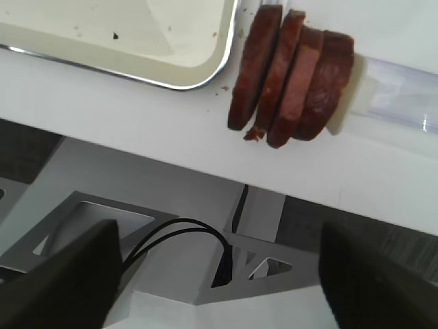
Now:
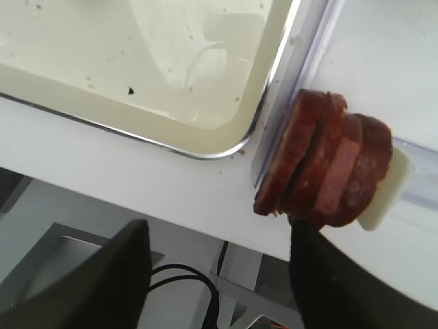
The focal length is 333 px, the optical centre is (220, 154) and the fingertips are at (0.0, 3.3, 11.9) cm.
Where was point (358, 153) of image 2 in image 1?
[319, 60]
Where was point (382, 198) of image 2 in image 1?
[346, 103]
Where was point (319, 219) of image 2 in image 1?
[285, 127]
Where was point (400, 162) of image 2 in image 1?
[360, 67]
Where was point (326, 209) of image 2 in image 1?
[290, 115]
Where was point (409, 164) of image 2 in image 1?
[367, 67]
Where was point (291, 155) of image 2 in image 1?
[247, 60]
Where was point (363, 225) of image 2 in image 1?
[331, 131]
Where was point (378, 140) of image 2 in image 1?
[340, 49]
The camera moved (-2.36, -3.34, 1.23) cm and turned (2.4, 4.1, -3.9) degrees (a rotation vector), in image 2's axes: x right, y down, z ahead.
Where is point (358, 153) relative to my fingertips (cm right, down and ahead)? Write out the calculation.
In image 1: (319, 60)
Lens distortion: small
Corrected for the turn = (319, 60) rotated by (-2.4, -4.1, 3.9) degrees = (298, 82)
Parallax in y = 82 - 153 = -71 px
Pixels from centre = 82 - 154 = -72 px
Depth = (focal length * move down - pixels from centre * move ahead) / parallax = (333 * (-3.34) - (-72) * 1.23) / (-71) = (-1112.22 - (-88.56)) / (-71) = -1023.66 / (-71) = 14.4 cm
Right of the camera = (x - centre x) * depth / focal length = (358 - 220) * 14.4 / 333 = 6.0 cm
Down from the camera = (y - centre y) * depth / focal length = (153 - 154) * 14.4 / 333 = 0.0 cm
Offset = (right, down, depth) - fingertips = (6.0, 0.0, 14.4) - (0.0, 3.3, 11.9) = (6.0, -3.3, 2.5) cm
If I closed now, would that point be between the fingertips? no
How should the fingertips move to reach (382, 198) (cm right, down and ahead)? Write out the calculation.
In image 1: (346, 103)
Lens distortion: small
Corrected for the turn = (346, 103) rotated by (-2.4, -4.1, 3.9) degrees = (321, 126)
Parallax in y = 126 - 198 = -72 px
Pixels from centre = 126 - 154 = -28 px
Depth = (focal length * move down - pixels from centre * move ahead) / parallax = (333 * (-3.34) - (-28) * 1.23) / (-72) = (-1112.22 - (-34.44)) / (-72) = -1077.78 / (-72) = 15.0 cm
Right of the camera = (x - centre x) * depth / focal length = (382 - 220) * 15.0 / 333 = 7.3 cm
Down from the camera = (y - centre y) * depth / focal length = (198 - 154) * 15.0 / 333 = 2.0 cm
Offset = (right, down, depth) - fingertips = (7.3, 2.0, 15.0) - (0.0, 3.3, 11.9) = (7.3, -1.3, 3.1) cm
If I closed now, would that point be between the fingertips? no
